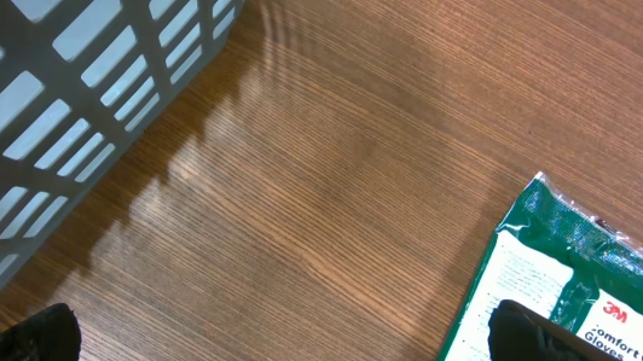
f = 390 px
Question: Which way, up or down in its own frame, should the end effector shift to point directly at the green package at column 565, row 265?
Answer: down

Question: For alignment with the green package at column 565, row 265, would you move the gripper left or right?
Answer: right

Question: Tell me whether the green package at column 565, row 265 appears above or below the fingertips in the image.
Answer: above

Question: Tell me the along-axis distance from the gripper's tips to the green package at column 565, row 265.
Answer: approximately 14 centimetres

